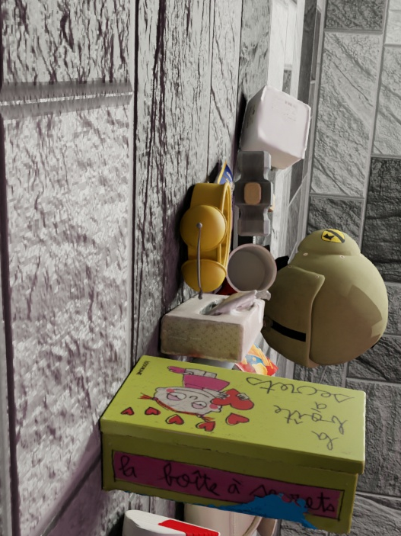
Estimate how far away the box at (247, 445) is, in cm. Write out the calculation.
Endpoints: (102, 415), (364, 465)
Actual size ≈ 23.9 cm
Size in pixels = √((364 − 102)² + (465 − 415)²) = 267 px
Focal length ≈ 700 px
Distance = focal length × actual size ÷ size in pixels = 700 × 23.9 ÷ 267 = 62.7 cm
